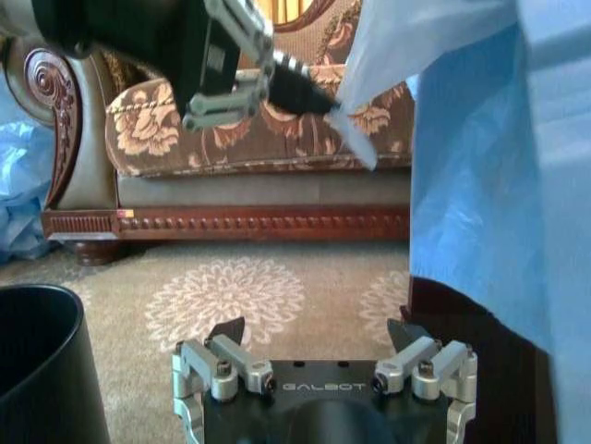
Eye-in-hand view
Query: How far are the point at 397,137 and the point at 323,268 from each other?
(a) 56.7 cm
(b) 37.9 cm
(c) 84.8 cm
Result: (b) 37.9 cm
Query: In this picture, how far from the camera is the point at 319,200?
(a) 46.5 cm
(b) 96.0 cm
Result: (b) 96.0 cm
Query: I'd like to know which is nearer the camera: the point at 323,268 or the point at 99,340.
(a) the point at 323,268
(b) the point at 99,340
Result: (b) the point at 99,340
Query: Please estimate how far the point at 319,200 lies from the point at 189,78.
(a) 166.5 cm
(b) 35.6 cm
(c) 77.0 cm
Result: (c) 77.0 cm
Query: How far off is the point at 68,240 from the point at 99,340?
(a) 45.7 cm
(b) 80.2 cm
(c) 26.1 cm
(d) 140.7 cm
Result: (a) 45.7 cm
